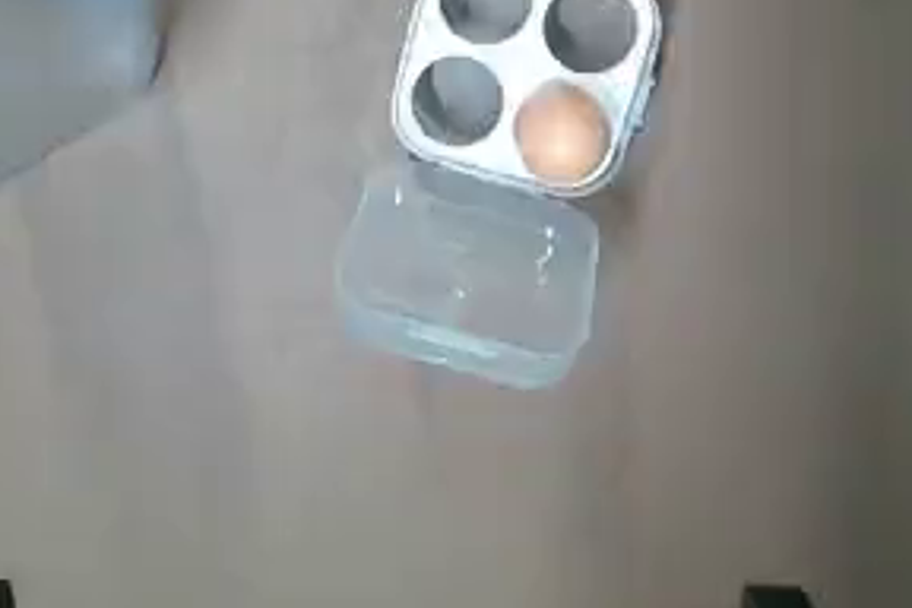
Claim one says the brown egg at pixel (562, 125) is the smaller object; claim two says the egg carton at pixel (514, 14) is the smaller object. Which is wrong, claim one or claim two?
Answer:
Claim two
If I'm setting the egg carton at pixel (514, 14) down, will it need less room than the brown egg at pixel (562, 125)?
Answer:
No
